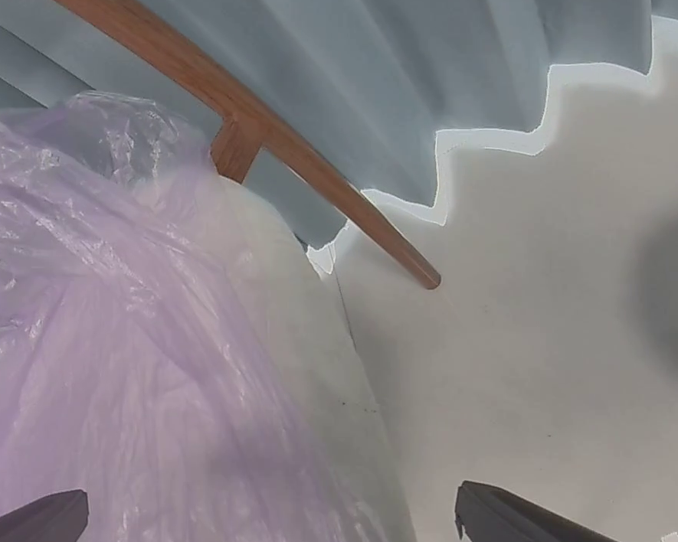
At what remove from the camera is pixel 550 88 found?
0.581 metres

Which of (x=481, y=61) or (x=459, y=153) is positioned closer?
(x=481, y=61)

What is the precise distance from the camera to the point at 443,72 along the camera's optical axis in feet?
1.668

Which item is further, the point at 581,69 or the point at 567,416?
the point at 581,69

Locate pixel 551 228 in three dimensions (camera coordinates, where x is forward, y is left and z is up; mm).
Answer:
(521, -290, 59)

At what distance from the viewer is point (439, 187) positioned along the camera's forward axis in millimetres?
631

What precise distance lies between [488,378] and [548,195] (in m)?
0.267

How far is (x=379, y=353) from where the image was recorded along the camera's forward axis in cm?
57.4

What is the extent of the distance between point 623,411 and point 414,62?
0.496 m

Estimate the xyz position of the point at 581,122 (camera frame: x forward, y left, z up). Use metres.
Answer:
(0.546, -0.368, 0.222)

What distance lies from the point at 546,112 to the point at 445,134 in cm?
16.4

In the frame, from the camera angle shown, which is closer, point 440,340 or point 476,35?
point 476,35

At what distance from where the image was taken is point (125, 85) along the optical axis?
33.7 centimetres

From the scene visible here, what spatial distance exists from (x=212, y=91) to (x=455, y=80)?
401 mm

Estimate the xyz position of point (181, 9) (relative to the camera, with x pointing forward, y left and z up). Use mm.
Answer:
(309, 135, 244)

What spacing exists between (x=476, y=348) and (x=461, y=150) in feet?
1.049

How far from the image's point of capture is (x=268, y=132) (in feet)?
0.841

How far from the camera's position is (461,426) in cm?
47.8

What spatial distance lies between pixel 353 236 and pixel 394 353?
22.0 cm

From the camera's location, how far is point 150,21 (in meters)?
0.189

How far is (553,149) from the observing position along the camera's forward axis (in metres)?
0.557
